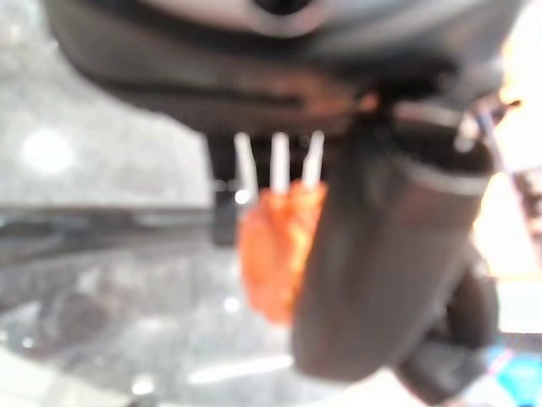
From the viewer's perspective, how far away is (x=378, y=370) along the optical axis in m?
0.080

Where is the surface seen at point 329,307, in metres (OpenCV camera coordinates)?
(0.013, 0.026, 0.070)

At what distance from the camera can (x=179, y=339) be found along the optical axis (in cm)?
59.1

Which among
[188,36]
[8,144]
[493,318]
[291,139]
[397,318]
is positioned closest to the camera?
[188,36]

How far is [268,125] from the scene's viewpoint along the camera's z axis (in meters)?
0.067

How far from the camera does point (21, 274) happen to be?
43.5 centimetres

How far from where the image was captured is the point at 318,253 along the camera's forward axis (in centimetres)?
7.0

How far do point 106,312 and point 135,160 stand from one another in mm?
329

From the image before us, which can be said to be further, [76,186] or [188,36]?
[76,186]

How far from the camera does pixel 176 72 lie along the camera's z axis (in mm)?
44

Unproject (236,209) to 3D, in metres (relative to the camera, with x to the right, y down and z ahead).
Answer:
(-0.026, -0.003, 0.141)

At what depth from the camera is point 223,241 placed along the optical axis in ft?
0.482

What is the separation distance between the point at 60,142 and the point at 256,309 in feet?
1.898

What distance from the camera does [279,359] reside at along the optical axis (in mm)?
755

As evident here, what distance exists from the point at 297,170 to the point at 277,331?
72.6cm

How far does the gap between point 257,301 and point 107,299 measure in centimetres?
51.1

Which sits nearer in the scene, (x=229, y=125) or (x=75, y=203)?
(x=229, y=125)

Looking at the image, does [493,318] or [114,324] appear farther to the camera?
[114,324]

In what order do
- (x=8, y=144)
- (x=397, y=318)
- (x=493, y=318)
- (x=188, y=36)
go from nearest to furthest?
(x=188, y=36) → (x=397, y=318) → (x=493, y=318) → (x=8, y=144)

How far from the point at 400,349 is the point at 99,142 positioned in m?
0.670

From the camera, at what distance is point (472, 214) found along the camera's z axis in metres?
0.048

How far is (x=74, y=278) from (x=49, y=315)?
70mm

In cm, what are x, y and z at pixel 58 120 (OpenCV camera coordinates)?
(-44.6, -18.4, 50.7)
